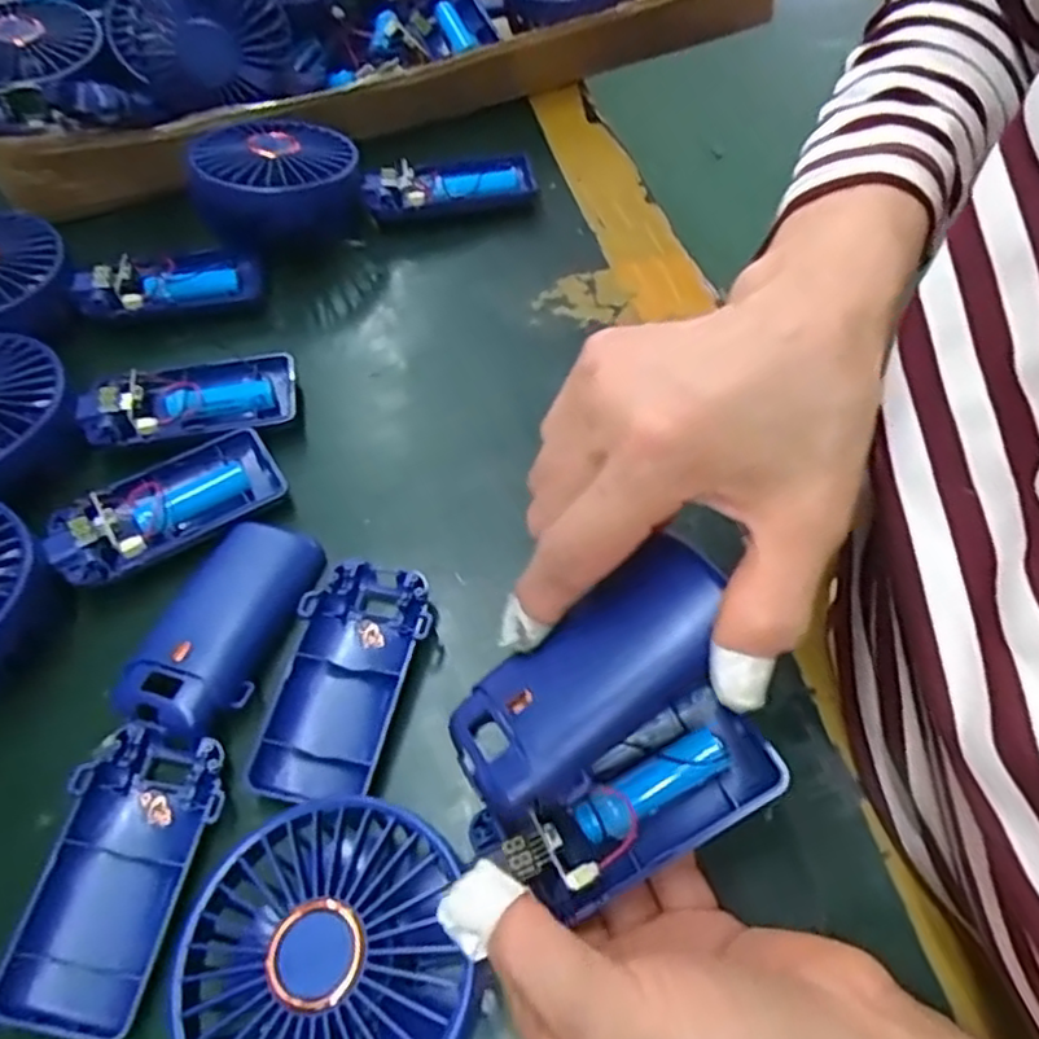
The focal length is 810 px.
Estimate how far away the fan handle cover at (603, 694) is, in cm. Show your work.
Edge pixels: (470, 785), (723, 578)
Actual size ≈ 9.3 cm
Size in the image = √((723 - 470)² + (785 - 578)²) = 327 px
Distance from the camera = focal length × actual size / size in the image = 810 × 9.3 / 327 = 23.0 cm
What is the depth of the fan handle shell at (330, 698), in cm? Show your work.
Edge pixels: (373, 565), (295, 804)
Actual size ≈ 9.4 cm
Size in the image = √((373 - 295)² + (804 - 565)²) = 251 px
Distance from the camera = focal length × actual size / size in the image = 810 × 9.4 / 251 = 30.3 cm
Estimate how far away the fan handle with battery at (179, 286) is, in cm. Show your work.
Edge pixels: (70, 291), (265, 279)
Actual size ≈ 10.4 cm
Size in the image = √((265 - 70)² + (291 - 279)²) = 195 px
Distance from the camera = focal length × actual size / size in the image = 810 × 10.4 / 195 = 43.2 cm
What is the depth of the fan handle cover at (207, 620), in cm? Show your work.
Edge pixels: (292, 532), (158, 728)
Actual size ≈ 9.2 cm
Size in the image = √((292 - 158)² + (728 - 532)²) = 237 px
Distance from the camera = focal length × actual size / size in the image = 810 × 9.2 / 237 = 31.4 cm
